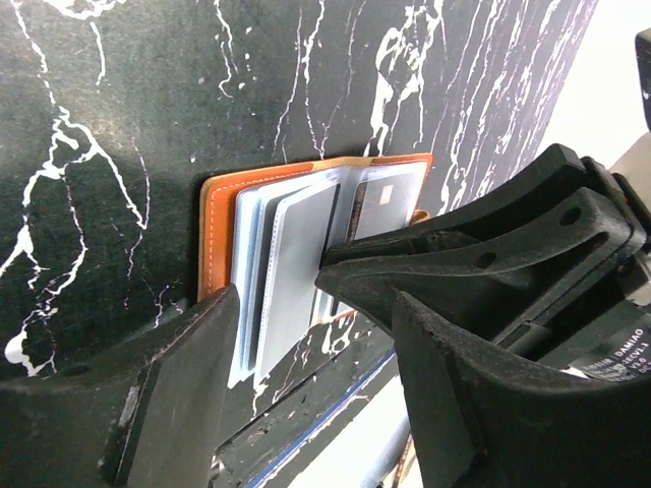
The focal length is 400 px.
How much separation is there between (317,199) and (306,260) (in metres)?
0.031

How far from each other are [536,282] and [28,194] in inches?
6.54

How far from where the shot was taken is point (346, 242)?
204 millimetres

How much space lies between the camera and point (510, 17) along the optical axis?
0.300 m

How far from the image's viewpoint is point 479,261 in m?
0.157

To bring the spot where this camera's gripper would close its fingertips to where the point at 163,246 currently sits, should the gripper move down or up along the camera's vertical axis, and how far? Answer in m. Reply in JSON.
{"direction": "up", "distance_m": 0.019}

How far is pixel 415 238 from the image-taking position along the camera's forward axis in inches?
7.46

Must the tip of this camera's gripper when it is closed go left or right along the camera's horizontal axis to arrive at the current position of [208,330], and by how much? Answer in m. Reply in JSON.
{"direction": "left", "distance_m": 0.029}

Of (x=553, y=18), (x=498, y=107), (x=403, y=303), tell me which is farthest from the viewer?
(x=553, y=18)

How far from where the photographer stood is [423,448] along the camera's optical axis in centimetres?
10.4

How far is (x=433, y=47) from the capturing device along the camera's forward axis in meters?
0.224

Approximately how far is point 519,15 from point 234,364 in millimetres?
337

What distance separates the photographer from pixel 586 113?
1.994 feet

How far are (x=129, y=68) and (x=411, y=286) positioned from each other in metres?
0.133

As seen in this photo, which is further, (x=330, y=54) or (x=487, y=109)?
(x=487, y=109)

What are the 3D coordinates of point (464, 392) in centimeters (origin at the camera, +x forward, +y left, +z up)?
(7.6, -2.8, -2.8)

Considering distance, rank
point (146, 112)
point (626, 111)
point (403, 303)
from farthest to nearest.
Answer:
point (626, 111) → point (403, 303) → point (146, 112)

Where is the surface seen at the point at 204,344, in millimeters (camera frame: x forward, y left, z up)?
(107, 30, -26)

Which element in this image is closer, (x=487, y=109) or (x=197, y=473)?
(x=197, y=473)

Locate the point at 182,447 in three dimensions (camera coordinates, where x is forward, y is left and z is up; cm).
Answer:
(9.1, 3.1, -4.6)

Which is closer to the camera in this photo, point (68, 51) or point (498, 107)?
point (68, 51)

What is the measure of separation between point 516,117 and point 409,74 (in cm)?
27.9

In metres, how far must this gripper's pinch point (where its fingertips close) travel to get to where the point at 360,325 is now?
0.175

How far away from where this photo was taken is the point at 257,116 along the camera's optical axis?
14.3cm

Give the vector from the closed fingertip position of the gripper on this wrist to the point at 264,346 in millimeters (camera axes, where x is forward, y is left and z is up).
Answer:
(36, 23, -27)

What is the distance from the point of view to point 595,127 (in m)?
0.606

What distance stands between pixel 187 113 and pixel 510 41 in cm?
30.8
